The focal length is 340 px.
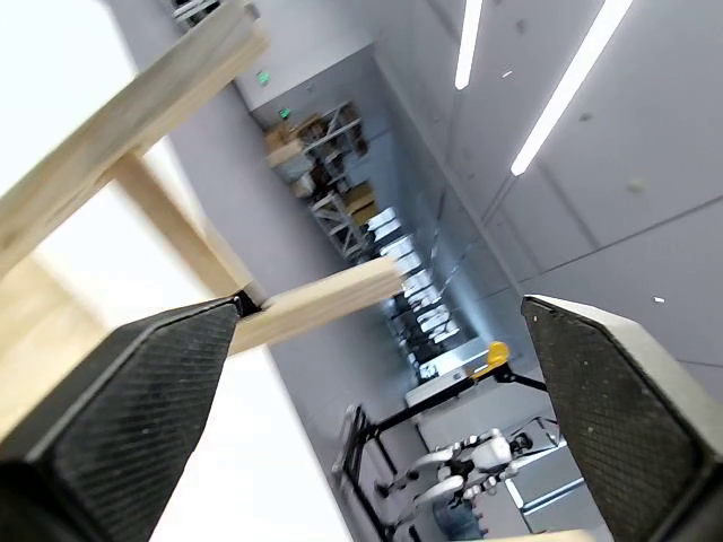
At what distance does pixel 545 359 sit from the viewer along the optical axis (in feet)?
0.295

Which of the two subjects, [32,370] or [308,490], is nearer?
[32,370]

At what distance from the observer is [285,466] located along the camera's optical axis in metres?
0.411

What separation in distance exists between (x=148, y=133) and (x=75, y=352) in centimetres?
19.2

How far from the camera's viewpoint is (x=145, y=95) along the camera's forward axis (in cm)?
12.6

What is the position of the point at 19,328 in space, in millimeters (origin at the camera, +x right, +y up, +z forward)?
(-226, -26, 216)

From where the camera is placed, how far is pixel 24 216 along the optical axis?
136mm

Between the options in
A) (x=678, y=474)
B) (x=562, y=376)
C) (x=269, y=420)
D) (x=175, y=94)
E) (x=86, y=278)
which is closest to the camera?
(x=678, y=474)

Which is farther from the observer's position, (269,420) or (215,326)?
(269,420)

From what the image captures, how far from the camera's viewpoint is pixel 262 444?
0.392m

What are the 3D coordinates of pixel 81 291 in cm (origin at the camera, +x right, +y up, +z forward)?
(-23.5, -0.4, 27.4)

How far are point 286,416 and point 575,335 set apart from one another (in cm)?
46.7

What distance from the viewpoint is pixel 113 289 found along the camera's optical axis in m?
0.306

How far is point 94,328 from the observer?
26.7 centimetres

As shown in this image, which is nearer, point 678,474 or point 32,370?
point 678,474

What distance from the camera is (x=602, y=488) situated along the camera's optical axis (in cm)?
6.7

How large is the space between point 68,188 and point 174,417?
123mm

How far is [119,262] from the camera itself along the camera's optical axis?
32.9 centimetres

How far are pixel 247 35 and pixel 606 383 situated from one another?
155 millimetres

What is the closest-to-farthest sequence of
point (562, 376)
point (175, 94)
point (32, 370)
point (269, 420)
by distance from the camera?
point (562, 376) → point (175, 94) → point (32, 370) → point (269, 420)

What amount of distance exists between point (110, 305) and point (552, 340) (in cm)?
34.2

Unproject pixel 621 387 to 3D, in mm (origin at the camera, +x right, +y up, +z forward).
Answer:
(44, -18, 61)

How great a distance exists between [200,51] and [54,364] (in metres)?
0.224
